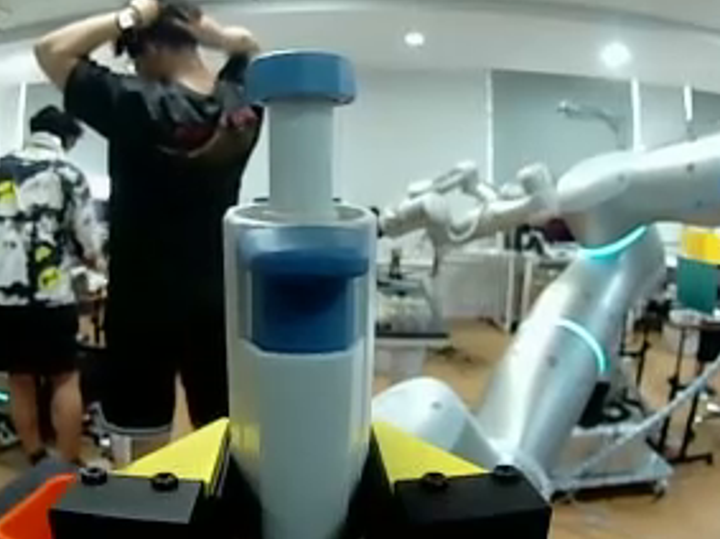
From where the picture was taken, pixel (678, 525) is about 1689 mm away.
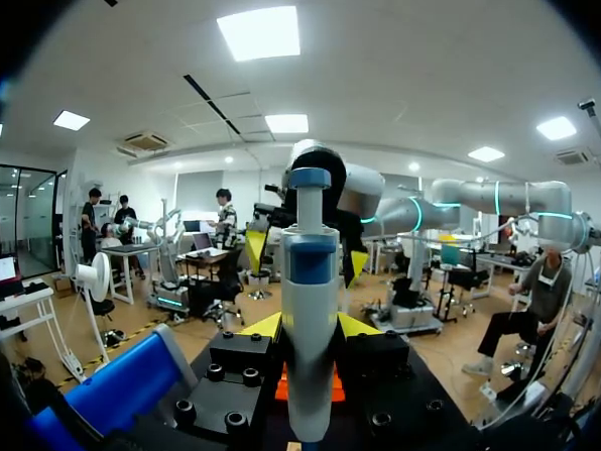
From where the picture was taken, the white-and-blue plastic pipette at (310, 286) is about 74 mm away.
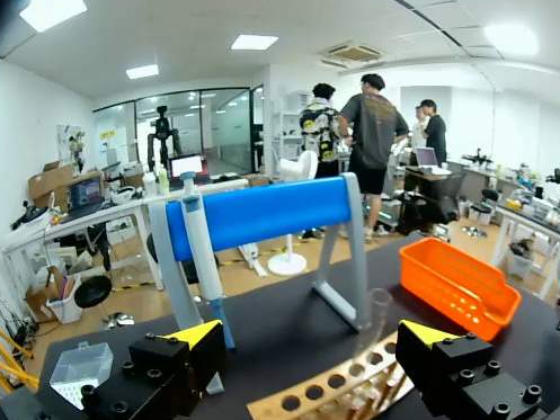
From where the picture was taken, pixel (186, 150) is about 5368 mm away.
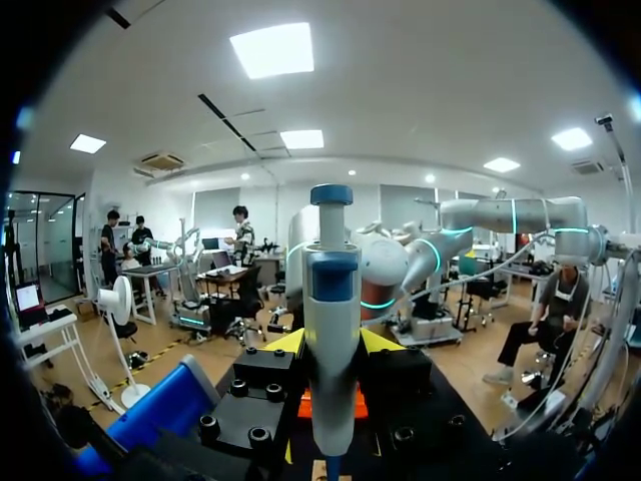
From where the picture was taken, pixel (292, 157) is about 3595 mm away.
